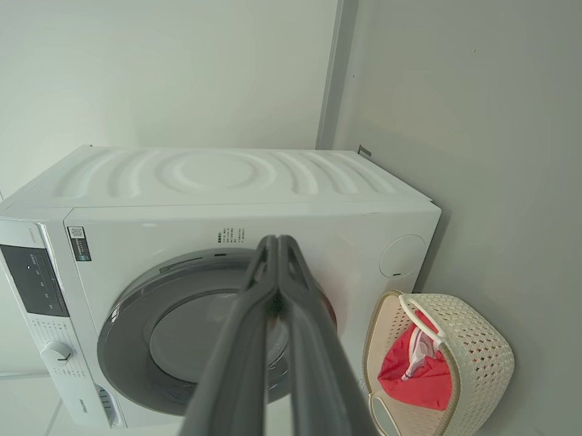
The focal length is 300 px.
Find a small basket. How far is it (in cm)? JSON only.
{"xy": [476, 350], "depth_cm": 45.5}
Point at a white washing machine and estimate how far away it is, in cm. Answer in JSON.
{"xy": [125, 235], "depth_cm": 50.3}
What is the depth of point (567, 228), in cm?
40.8
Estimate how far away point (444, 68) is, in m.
0.653
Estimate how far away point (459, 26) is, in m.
0.607
